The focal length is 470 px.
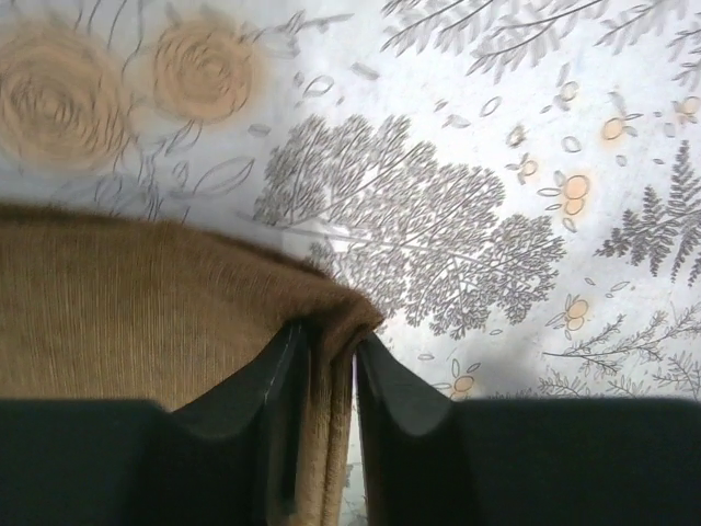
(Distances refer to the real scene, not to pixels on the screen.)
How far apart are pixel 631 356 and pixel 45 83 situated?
0.269 m

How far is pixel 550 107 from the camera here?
167 mm

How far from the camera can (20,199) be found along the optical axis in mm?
132

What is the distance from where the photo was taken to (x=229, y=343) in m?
0.166

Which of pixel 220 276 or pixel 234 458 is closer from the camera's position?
pixel 234 458

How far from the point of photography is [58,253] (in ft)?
0.458

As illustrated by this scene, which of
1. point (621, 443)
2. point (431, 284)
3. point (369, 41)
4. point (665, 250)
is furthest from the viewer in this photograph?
point (665, 250)

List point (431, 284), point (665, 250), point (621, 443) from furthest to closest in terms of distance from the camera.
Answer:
point (665, 250) → point (431, 284) → point (621, 443)

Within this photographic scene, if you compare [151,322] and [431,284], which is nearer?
[151,322]

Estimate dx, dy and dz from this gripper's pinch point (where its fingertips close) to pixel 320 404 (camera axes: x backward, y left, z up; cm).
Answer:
(-0.1, 0.3, -2.5)

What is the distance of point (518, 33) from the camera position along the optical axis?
6.00 inches

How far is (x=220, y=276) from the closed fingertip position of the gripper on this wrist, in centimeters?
3.8

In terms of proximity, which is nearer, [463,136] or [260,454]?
[260,454]

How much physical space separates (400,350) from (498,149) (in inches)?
3.42

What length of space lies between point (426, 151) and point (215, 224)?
75mm

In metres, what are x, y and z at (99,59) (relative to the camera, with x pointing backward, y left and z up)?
(-0.124, 0.067, 0.054)

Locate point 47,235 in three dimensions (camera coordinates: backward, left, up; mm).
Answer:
(-137, 91, 8)

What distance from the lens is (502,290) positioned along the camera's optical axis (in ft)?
0.647

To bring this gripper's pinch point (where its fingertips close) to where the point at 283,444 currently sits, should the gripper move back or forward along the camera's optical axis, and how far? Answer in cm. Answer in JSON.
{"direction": "back", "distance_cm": 4.3}

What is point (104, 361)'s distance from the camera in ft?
0.521

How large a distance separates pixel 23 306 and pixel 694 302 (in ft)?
0.943

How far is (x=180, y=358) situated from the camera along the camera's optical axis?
0.165 metres

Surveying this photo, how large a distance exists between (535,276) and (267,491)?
15.0cm

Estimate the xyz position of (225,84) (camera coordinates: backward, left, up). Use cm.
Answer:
(-13.5, 3.6, 5.1)

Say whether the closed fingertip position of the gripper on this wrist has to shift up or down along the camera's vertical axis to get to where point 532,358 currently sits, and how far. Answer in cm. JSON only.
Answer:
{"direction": "down", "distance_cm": 2.4}

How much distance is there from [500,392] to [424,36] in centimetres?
16.0

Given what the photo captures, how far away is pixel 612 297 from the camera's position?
21.7cm
